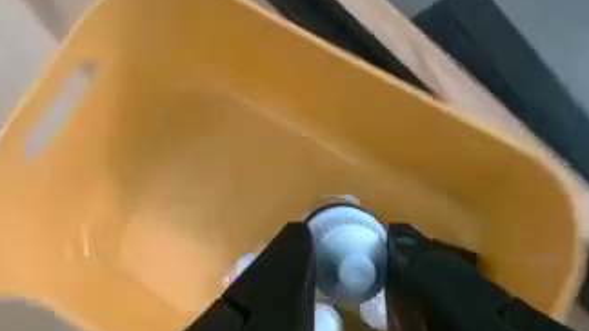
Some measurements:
whether the surface at column 557, row 306 is farther from the viewer than the surface at column 488, row 97
Write 1 for yes and 0 for no.

0

Looking at this photo, what's the depth of the small food coloring bottle @ column 344, row 250, in m? Number only.

0.105

camera to the yellow bin @ column 160, row 106 distance pls
I need it in m. Number only.

0.293

What depth does the camera see the surface at column 197, row 164 at, in m? Number only.

0.291

How far do you reckon the yellow bin @ column 160, row 106 is from the small food coloring bottle @ column 344, row 250, in m? Number only.

0.208

Does the surface at column 588, row 175 appear deeper in the image than the surface at column 73, row 62? Write 1 for yes and 0 for no.

1

What's the range from the camera to the surface at column 275, row 151, in m? Number only.

0.289

